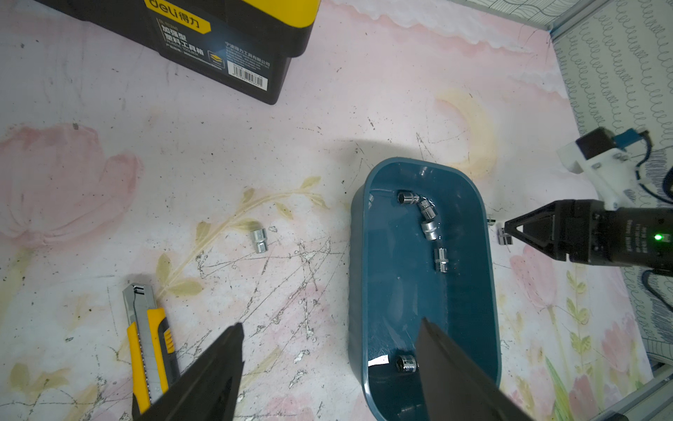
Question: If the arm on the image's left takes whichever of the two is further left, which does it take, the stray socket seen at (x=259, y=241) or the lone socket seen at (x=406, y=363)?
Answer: the stray socket

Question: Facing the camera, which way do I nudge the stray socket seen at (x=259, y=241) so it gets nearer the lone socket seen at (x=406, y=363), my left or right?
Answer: left

